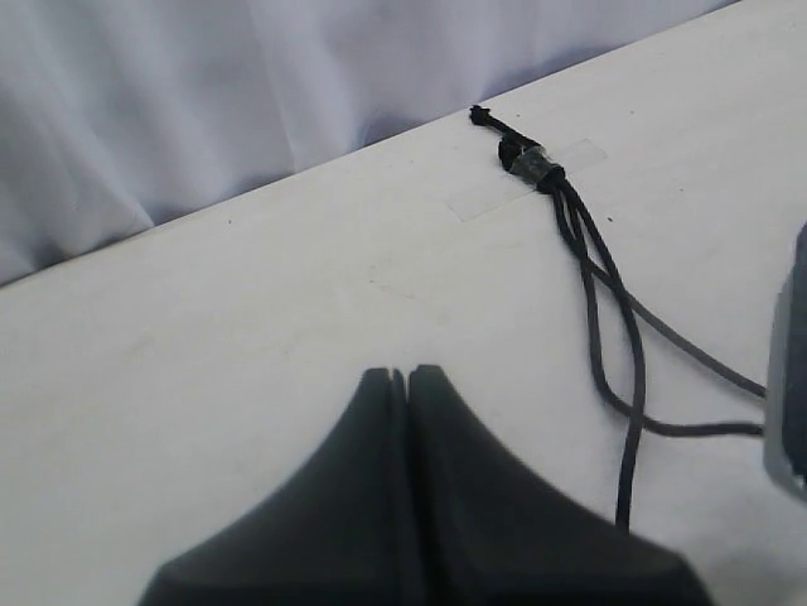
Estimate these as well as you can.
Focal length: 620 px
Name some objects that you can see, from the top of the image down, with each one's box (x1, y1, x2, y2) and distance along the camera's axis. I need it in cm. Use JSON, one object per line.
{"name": "white curtain", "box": [0, 0, 728, 284], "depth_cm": 47.9}
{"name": "black cable", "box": [470, 106, 765, 529], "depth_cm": 52.9}
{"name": "clear tape", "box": [445, 139, 608, 222], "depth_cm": 52.1}

